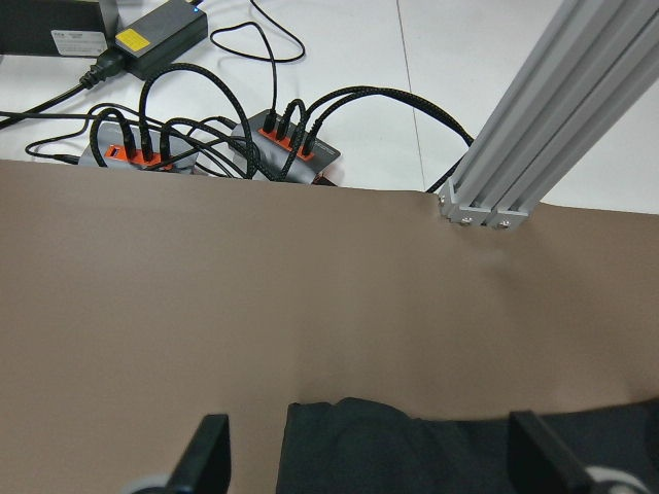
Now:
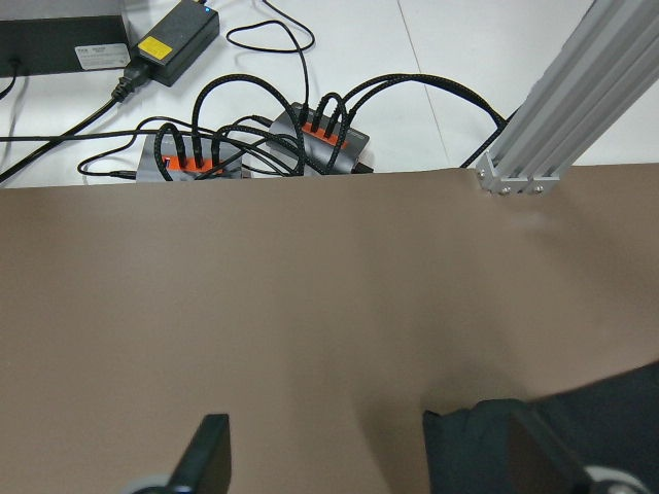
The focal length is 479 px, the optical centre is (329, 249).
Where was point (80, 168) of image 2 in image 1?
[29, 149]
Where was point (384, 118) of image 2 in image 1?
[363, 137]
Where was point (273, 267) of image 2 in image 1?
[189, 269]
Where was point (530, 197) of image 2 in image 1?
[495, 231]
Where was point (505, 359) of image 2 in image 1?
[431, 407]
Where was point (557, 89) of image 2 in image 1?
[515, 107]
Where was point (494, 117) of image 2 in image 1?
[468, 143]
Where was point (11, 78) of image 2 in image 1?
out of view
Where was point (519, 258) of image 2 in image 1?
[471, 297]
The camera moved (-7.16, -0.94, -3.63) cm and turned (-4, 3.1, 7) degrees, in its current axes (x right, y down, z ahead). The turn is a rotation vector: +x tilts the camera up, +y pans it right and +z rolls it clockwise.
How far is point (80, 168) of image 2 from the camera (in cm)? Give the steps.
Same point in image 1: (29, 149)
Lens distortion: small
Corrected for the turn = (29, 149) rotated by (4, -3.1, -7) degrees = (-26, 150)
Shift in x = -26 - 80 = -106 px
Pixels from centre = -26 - 329 = -355 px
Depth = (focal length * move right - pixels from centre * move ahead) / shift = (479 * (-7.16) - (-355) * (-3.63)) / (-106) = (-3429.64 - 1288.65) / (-106) = -4718.29 / (-106) = 44.5 cm
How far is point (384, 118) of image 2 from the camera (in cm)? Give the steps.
Same point in image 1: (363, 137)
Lens distortion: small
Corrected for the turn = (363, 137) rotated by (4, -3.1, -7) degrees = (321, 100)
Shift in x = 321 - 384 = -63 px
Pixels from centre = 321 - 329 = -8 px
Depth = (focal length * move right - pixels from centre * move ahead) / shift = (479 * (-7.16) - (-8) * (-3.63)) / (-63) = (-3429.64 - 29.04) / (-63) = -3458.68 / (-63) = 54.9 cm
